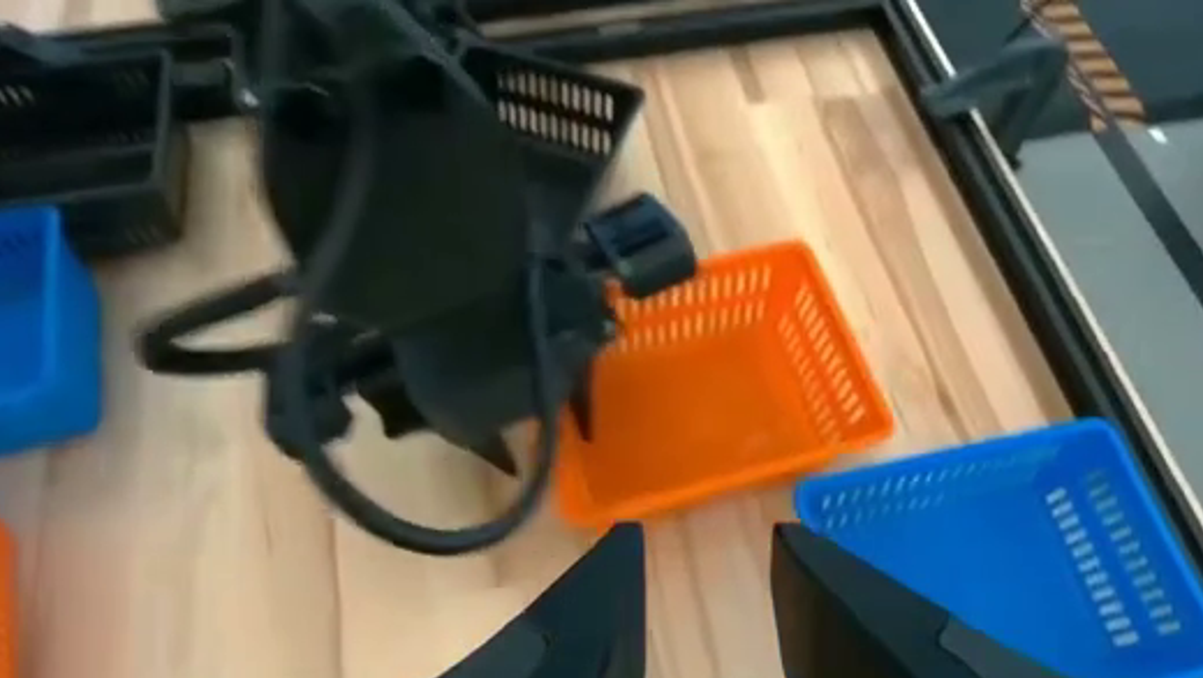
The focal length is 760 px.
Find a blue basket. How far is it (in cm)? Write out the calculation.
Position in the image: (8, 313)
Endpoints: (6, 211), (6, 452)
Size in pixels = 452 - 211 = 241 px
True size: about 12.4 cm
Depth = focal length * true size / size in pixels = 760 * 12.4 / 241 = 39.1 cm
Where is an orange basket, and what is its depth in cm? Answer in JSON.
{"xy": [736, 396], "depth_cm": 40.5}
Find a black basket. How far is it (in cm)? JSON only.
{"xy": [63, 137], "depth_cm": 45.9}
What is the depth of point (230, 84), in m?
0.471
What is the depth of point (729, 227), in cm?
45.7
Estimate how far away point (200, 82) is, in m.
0.465
